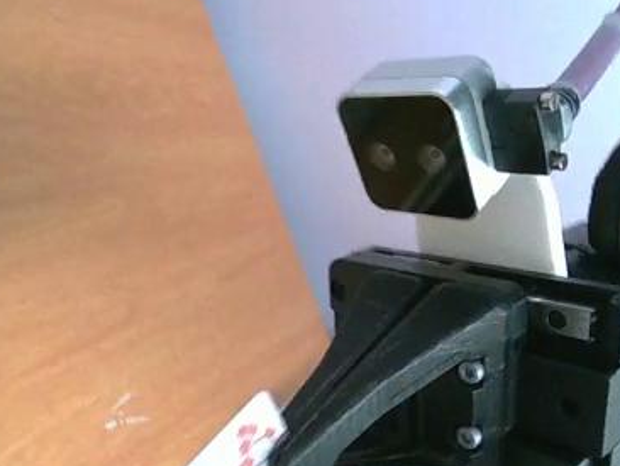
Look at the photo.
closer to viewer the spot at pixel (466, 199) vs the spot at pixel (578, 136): The spot at pixel (466, 199).
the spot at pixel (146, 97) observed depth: 25 inches.
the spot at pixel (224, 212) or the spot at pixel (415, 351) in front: The spot at pixel (415, 351).
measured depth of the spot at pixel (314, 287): 32 inches.
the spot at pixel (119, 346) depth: 19 inches.
